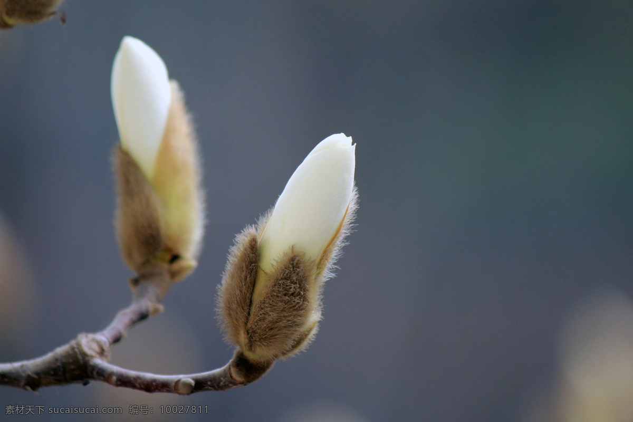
camera depth of the white petal @ (140, 100): 16.2 cm
the spot at (343, 181) camera distance: 13.0 cm
the spot at (194, 225) depth from viewpoint: 17.7 cm
